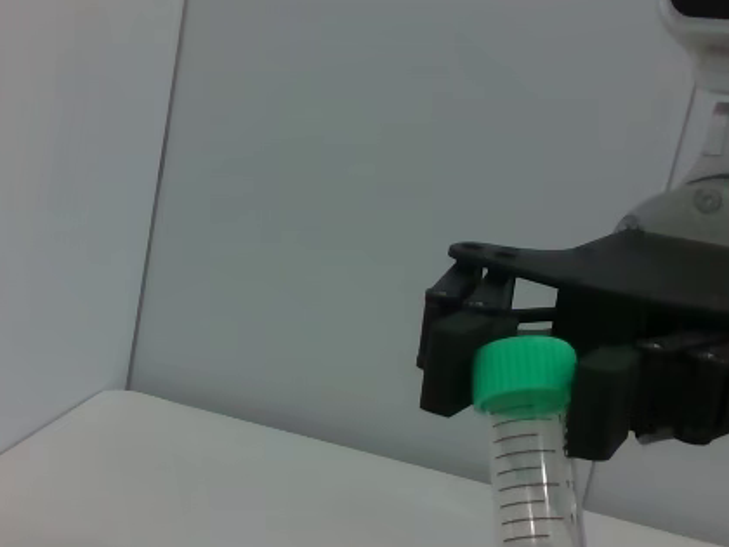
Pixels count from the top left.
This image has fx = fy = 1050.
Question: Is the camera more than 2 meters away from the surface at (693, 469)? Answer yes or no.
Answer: No.

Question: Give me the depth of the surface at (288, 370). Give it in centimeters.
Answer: Roughly 88.1 centimeters from the viewpoint.

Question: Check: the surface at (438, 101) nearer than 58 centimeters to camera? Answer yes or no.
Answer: No.

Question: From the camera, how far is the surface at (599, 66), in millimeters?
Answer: Looks like 802 millimeters.

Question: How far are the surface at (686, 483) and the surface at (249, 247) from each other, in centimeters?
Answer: That's roughly 39.6 centimeters.

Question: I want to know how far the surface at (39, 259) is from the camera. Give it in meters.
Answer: It's 0.691 meters away.

